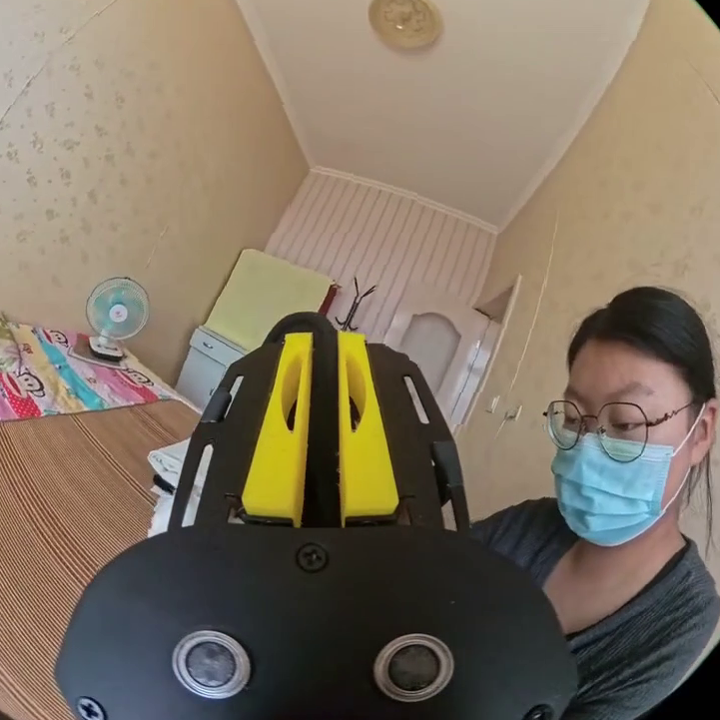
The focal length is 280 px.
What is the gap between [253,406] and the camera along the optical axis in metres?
0.083

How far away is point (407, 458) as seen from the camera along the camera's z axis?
76 mm

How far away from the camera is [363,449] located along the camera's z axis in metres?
0.077

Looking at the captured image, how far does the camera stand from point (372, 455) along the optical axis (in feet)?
0.249

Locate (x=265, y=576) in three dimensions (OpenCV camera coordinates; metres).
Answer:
(-0.017, 0.043, 0.044)

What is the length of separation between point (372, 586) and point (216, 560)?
1.23 inches

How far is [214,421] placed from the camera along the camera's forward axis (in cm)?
7.8

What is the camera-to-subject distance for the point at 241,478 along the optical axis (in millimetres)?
65

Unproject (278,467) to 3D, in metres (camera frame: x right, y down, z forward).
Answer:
(-0.021, 0.029, 0.069)

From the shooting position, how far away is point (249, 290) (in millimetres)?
2218

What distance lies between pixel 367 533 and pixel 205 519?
38 millimetres

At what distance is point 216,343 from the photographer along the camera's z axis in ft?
6.809

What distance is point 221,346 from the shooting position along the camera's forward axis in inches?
81.82

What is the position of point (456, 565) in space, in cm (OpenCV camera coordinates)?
(2.1, 4.3, 4.9)

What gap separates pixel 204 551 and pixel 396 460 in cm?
5.3

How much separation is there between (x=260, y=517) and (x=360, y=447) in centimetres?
3.3
